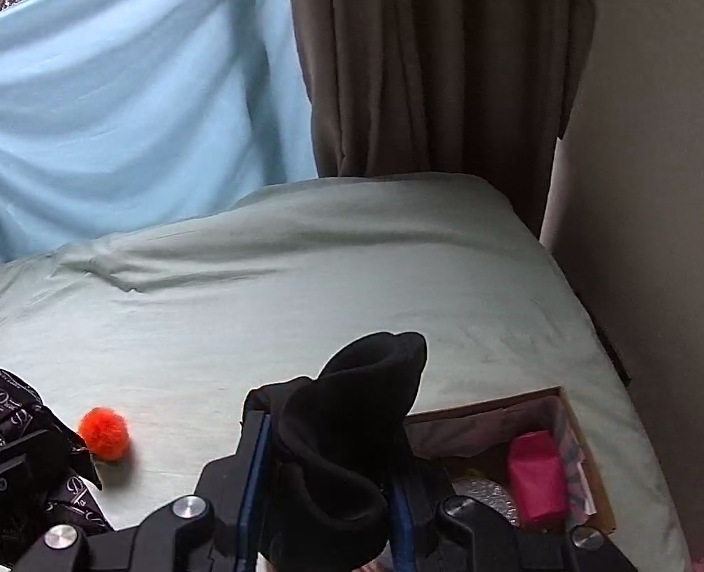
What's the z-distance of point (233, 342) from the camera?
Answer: 0.62 m.
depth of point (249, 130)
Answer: 0.99 m.
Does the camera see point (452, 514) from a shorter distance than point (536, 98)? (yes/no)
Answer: Yes.
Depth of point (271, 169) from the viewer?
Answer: 1.07 m.
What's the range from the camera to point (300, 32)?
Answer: 0.69 m.
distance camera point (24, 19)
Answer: 0.64 m.
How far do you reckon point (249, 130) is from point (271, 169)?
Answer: 0.12 m.
